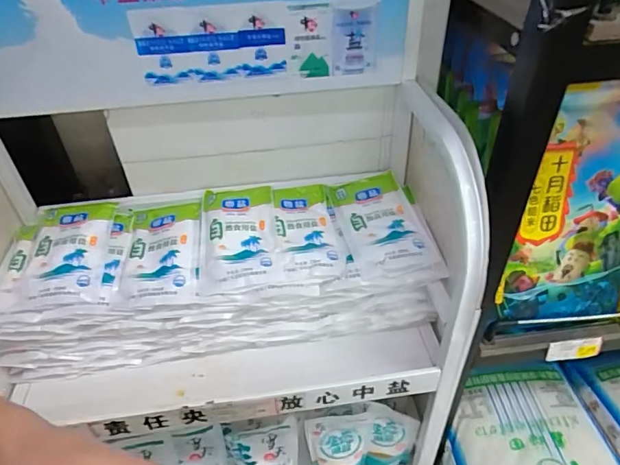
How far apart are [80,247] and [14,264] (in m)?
0.090

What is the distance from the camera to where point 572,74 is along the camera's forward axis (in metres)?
0.443

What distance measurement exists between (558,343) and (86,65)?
2.677 ft

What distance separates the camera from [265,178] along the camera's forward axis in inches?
27.95

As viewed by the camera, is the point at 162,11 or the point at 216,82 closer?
the point at 162,11

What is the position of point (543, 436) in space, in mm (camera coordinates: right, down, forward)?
(481, 420, 920)

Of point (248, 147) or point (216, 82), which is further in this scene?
point (248, 147)

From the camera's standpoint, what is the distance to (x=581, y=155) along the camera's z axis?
64.8cm

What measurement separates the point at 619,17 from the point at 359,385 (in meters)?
0.492

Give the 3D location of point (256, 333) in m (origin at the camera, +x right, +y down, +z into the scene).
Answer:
(-0.074, 0.141, 0.624)

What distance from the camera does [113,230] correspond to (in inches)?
25.73

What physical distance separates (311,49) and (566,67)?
29.4cm

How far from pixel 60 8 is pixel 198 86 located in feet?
0.558

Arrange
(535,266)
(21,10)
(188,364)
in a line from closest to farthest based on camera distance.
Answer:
(21,10) < (188,364) < (535,266)

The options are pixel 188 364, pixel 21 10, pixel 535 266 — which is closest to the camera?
pixel 21 10

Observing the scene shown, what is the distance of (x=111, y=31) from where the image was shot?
0.526 meters

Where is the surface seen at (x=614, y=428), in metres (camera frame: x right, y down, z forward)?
(0.661, 0.426, 0.968)

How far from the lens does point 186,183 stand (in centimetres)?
69.1

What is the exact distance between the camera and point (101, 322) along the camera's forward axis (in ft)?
1.876

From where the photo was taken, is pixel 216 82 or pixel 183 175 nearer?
pixel 216 82

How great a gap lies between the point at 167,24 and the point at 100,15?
0.247ft

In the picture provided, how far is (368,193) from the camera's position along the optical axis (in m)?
0.685

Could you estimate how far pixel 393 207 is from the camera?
2.170ft
